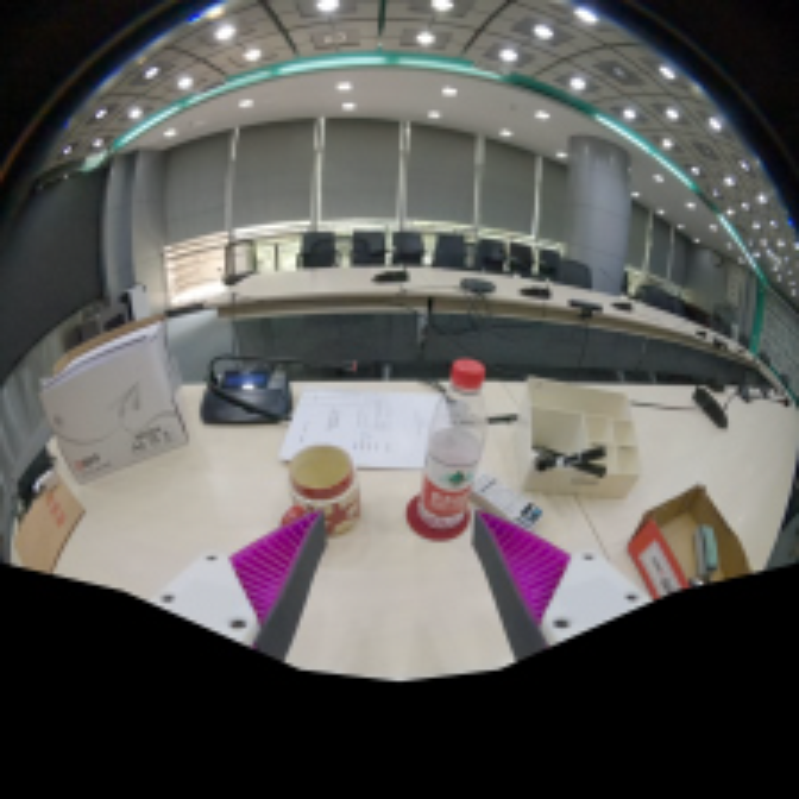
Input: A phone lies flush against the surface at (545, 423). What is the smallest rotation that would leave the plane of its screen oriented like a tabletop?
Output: About 86 degrees.
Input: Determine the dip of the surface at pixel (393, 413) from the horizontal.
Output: About 2 degrees.
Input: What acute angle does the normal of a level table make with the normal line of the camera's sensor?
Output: About 58 degrees.
